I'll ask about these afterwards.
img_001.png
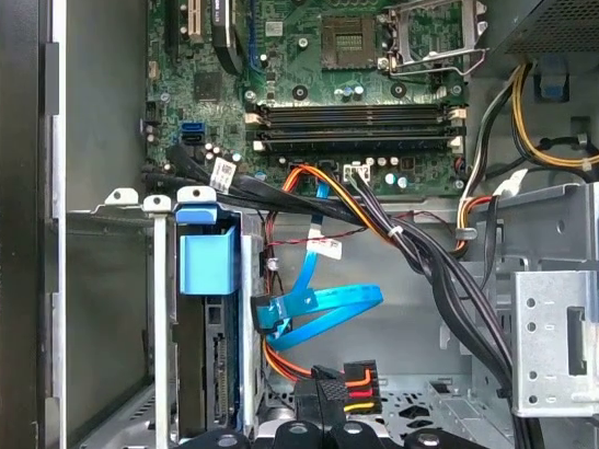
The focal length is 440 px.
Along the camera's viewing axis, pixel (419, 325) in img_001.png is 13.4 in out.
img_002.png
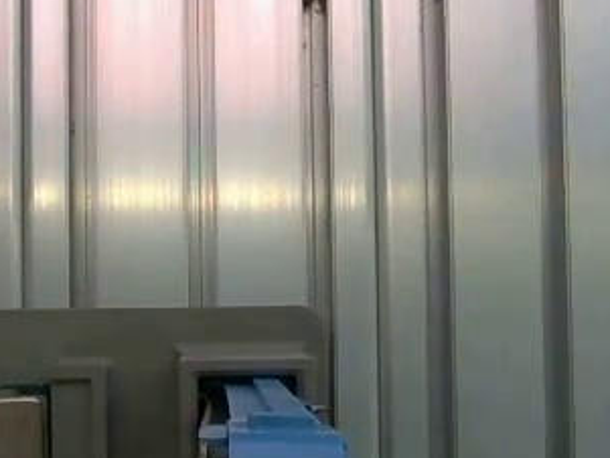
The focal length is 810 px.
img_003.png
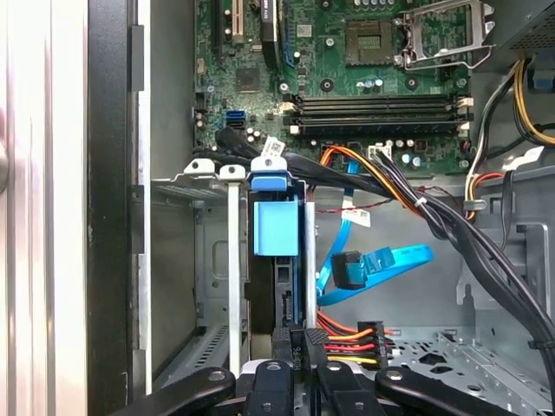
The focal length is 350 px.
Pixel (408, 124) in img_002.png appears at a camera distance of 11.2 in.
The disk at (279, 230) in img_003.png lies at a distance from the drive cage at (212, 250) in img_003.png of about 6.7 in.
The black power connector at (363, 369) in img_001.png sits 7.9 in from the camera.
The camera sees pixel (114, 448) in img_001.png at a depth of 7.9 in.
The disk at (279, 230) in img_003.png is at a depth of 6.5 in.
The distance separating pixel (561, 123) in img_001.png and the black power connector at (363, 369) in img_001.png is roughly 10.4 in.
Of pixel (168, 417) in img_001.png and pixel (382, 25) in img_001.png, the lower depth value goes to pixel (168, 417) in img_001.png.
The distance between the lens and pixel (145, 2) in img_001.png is 13.5 in.
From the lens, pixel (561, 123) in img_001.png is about 13.4 in away.
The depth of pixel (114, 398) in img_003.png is 6.0 in.
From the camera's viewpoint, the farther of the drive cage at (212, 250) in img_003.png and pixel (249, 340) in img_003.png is the drive cage at (212, 250) in img_003.png.
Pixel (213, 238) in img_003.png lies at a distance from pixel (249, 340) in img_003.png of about 6.4 in.
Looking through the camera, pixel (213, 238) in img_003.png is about 12.7 in away.
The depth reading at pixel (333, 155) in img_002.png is 11.0 in.
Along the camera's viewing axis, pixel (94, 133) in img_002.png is 10.7 in out.
